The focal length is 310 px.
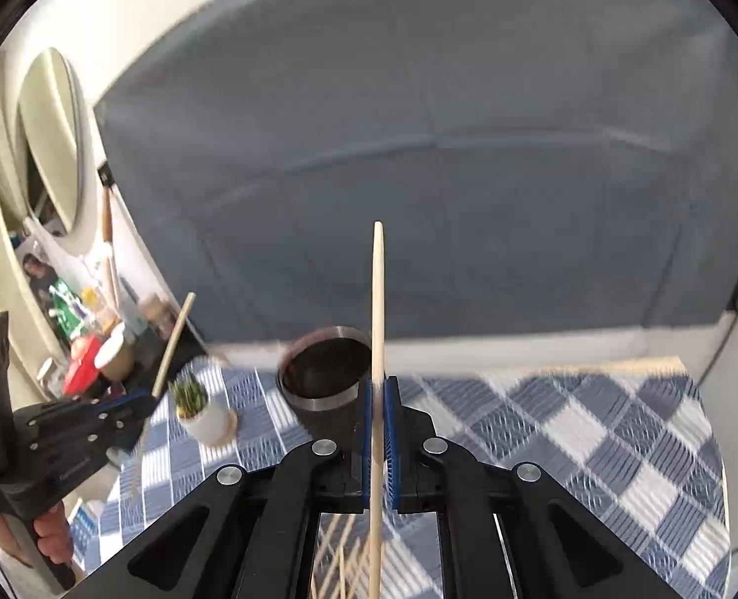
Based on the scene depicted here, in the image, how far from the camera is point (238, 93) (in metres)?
0.303

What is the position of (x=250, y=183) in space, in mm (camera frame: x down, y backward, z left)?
(-163, -381, 164)

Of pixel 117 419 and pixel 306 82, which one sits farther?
pixel 306 82

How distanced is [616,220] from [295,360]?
1.429 feet

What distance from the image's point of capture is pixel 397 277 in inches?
16.86

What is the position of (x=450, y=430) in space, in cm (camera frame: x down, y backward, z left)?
(17.0, -36.1, -10.6)

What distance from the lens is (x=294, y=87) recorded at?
0.960 ft

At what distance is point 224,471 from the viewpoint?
0.207ft

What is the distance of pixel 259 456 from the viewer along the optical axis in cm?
38.4

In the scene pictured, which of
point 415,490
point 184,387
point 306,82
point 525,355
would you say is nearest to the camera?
point 415,490

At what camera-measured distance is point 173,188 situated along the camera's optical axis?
1.344 feet

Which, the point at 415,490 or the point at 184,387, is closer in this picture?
the point at 415,490

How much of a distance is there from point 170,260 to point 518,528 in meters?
0.649

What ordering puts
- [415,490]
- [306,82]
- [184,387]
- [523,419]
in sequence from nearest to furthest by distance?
[415,490] → [306,82] → [523,419] → [184,387]

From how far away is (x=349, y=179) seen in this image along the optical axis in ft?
1.160

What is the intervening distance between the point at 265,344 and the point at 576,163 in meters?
0.614

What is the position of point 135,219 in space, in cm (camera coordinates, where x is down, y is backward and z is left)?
(-16.7, -47.0, 47.3)

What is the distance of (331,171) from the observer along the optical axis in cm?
35.2

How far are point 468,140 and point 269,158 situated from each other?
247 mm

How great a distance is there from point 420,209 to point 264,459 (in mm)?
402

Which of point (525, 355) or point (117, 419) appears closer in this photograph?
point (117, 419)

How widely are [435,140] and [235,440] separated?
50.4cm

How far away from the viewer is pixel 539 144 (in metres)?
0.272
